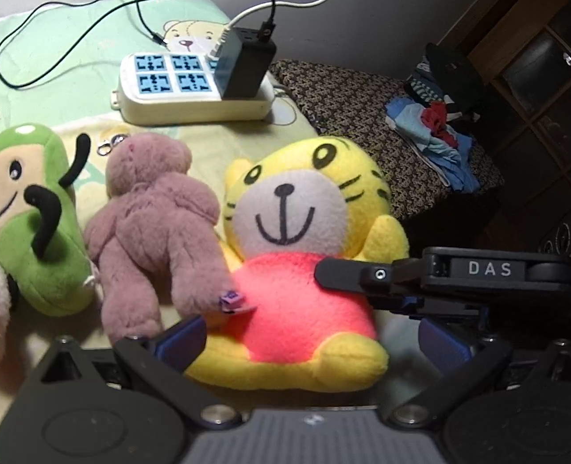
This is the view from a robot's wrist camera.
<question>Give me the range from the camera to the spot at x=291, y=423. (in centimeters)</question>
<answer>5.7 centimeters</answer>
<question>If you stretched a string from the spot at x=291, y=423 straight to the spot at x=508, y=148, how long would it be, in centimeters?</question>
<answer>135.1 centimeters</answer>
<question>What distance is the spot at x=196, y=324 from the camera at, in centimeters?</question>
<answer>12.6 centimeters</answer>
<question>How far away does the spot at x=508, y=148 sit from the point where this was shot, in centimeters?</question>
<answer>103.6 centimeters</answer>
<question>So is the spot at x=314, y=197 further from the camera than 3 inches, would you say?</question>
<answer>yes</answer>
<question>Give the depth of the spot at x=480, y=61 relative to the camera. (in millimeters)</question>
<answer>993 millimeters</answer>
